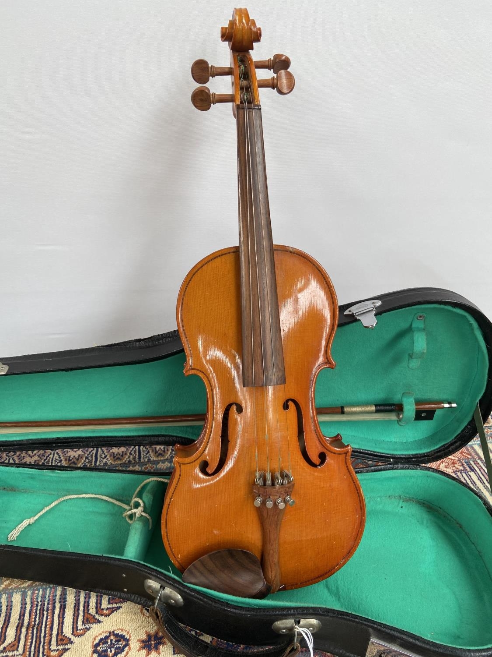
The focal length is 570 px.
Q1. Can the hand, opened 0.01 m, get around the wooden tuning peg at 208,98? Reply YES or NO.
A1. NO

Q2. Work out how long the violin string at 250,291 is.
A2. 0.401 m end to end.

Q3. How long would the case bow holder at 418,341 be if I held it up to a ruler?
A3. around 0.065 m

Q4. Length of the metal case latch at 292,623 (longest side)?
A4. Estimated 0.047 m.

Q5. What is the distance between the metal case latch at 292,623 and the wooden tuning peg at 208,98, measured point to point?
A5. Somewhere around 0.503 m.

